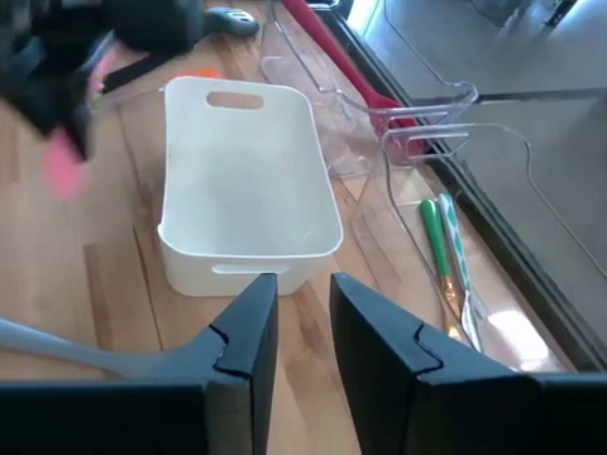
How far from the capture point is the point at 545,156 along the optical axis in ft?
7.191

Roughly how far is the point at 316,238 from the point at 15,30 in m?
0.244

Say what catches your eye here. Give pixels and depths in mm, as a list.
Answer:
- white dish (243, 190): 417 mm

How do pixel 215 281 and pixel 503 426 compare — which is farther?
pixel 215 281

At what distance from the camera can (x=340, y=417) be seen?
31.8 centimetres

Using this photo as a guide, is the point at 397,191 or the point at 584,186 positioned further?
the point at 584,186

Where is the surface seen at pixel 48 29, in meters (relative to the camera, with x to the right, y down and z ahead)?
(-0.123, -0.096, 0.188)

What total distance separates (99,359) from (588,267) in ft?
6.573

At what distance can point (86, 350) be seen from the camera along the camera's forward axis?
0.949ft

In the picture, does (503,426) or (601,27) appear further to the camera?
(601,27)

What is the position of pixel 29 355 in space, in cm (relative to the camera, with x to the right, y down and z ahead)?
(-19.5, 9.2, 27.8)

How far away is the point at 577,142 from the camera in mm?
2353

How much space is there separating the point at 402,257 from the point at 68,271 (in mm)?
310

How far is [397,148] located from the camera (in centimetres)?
40.9

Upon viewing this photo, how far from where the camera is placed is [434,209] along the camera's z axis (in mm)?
467

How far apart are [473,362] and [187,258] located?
241 millimetres

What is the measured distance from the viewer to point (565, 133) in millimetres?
2376

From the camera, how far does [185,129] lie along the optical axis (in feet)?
1.284
